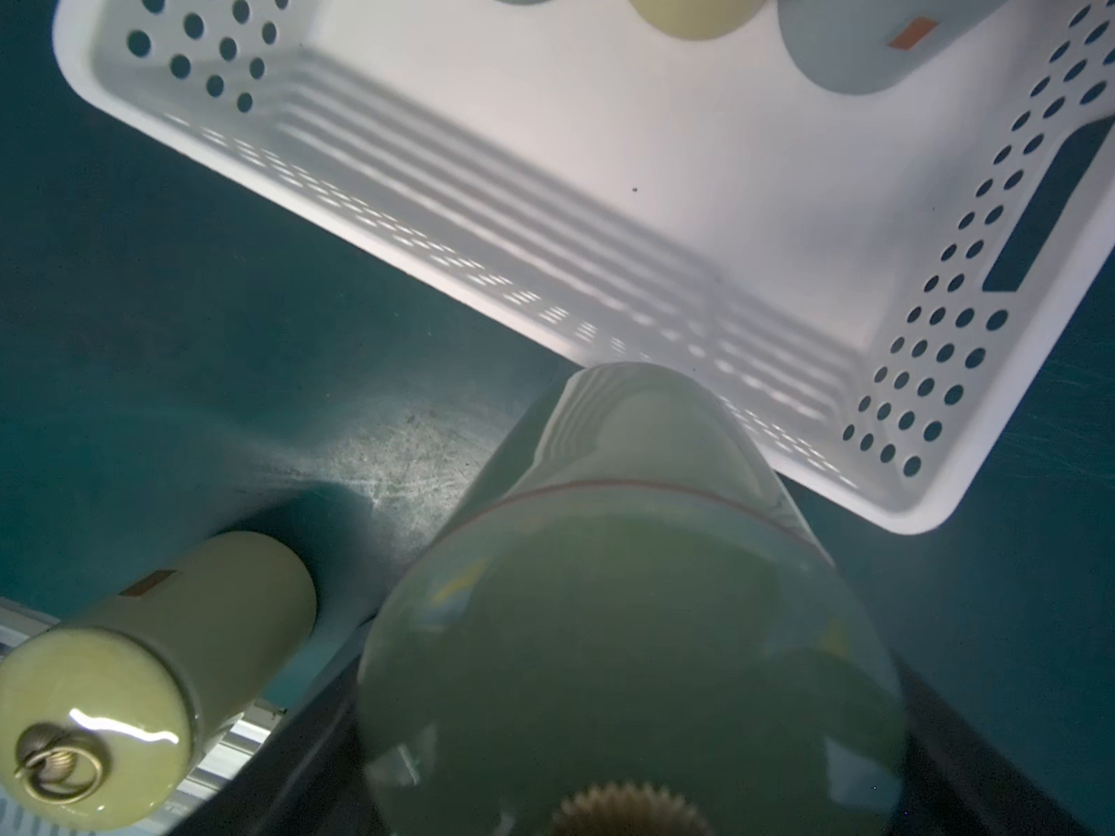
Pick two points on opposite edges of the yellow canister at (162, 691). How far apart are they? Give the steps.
True size ≈ 7.2 cm
Edges: (110, 597), (201, 761)
Size in pixels = √((201 - 110)² + (761 - 597)²) = 188 px
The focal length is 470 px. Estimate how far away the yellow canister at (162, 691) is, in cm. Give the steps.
Distance from the camera = focal length · true size / size in pixels = 470 · 7.2 / 188 = 18.0 cm
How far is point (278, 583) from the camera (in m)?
0.243
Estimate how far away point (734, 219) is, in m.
0.237
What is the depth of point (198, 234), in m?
0.236
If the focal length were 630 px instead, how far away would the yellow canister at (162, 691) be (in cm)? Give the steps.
Distance from the camera = focal length · true size / size in pixels = 630 · 7.2 / 188 = 24.1 cm
